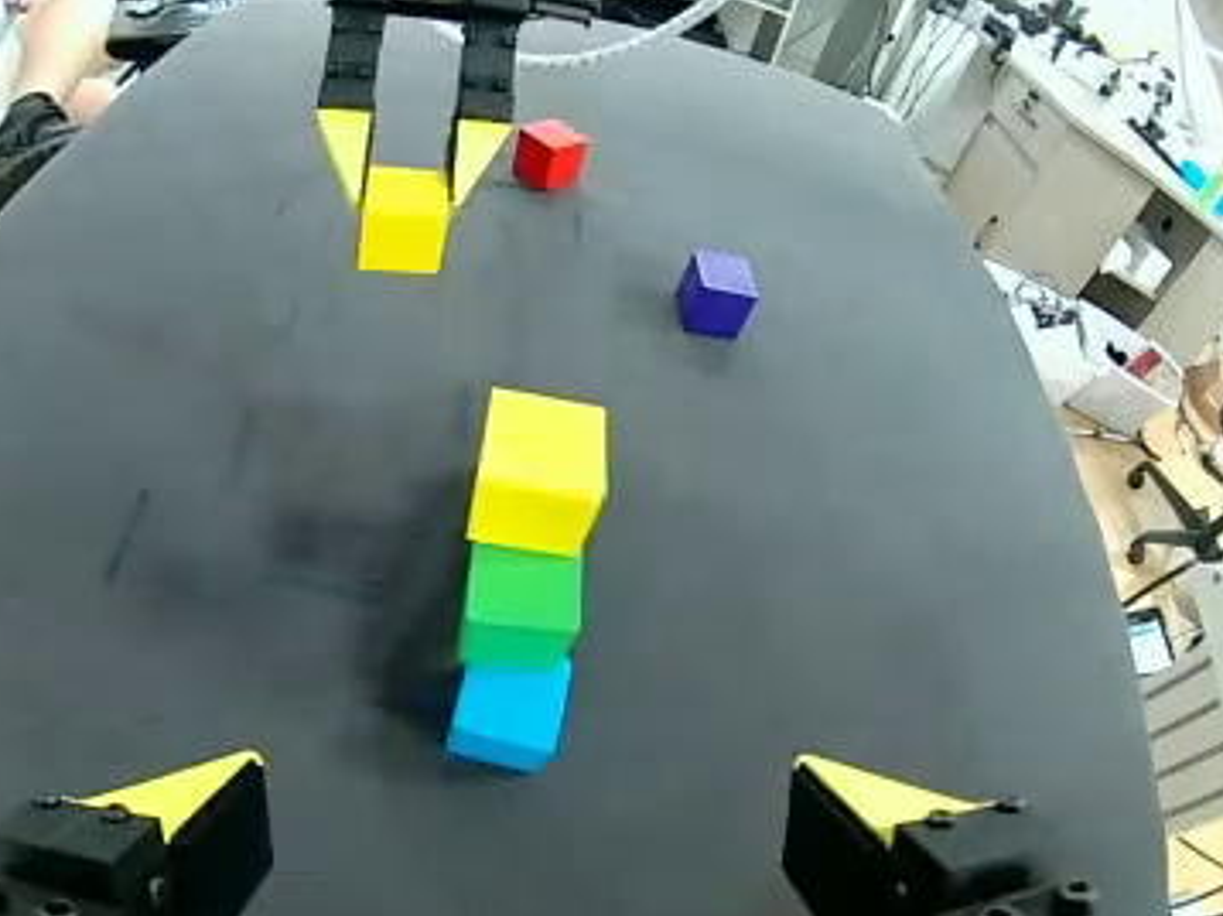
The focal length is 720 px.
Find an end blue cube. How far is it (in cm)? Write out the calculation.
Pixel: (510, 712)
Endpoints: (460, 698), (560, 720)
Size in pixels = √((560 − 460)² + (720 − 698)²) = 102 px
Physical size ≈ 3.0 cm
Depth = focal length × physical size ÷ size in pixels = 720 × 3.0 ÷ 102 = 21.2 cm
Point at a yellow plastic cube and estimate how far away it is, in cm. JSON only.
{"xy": [404, 199], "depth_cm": 23.9}
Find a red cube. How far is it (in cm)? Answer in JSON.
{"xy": [548, 148], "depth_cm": 37.5}
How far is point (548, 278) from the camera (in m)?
0.352
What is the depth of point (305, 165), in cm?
37.8
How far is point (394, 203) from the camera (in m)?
0.238
